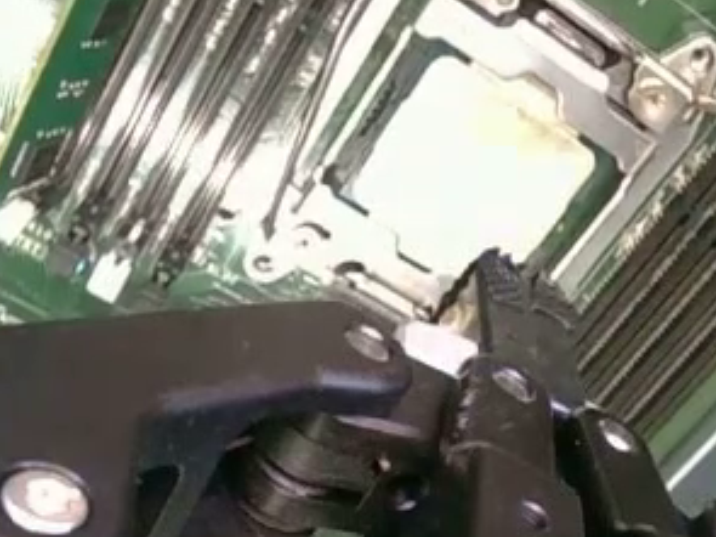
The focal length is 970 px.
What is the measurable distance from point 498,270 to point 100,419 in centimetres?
9.2

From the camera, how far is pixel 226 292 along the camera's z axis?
0.240m

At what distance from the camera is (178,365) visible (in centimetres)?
9.3

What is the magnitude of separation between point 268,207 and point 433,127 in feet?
0.142

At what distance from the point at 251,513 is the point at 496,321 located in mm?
52

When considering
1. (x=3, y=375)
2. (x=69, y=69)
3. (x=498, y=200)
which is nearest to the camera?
(x=3, y=375)

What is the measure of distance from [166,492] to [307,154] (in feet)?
0.441

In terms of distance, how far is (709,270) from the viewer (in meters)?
0.228

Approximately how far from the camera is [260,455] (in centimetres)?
10.7

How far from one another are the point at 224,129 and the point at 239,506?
12.8 cm

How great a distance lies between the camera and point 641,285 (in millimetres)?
229

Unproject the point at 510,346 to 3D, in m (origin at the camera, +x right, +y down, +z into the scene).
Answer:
(0.022, 0.011, 0.137)

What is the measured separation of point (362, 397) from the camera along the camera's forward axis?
0.110 m

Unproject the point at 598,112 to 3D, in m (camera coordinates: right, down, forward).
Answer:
(0.052, -0.033, 0.208)

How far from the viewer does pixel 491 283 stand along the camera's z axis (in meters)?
0.155

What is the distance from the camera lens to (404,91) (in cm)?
21.1

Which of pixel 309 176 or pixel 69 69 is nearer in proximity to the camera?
pixel 69 69

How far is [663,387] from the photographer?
24.1 cm

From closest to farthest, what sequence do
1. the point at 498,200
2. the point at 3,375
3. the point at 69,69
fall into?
the point at 3,375 → the point at 69,69 → the point at 498,200

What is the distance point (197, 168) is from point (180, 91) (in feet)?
0.058

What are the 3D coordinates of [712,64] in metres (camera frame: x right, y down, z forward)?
(0.076, -0.044, 0.207)

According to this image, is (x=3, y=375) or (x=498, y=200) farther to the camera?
(x=498, y=200)
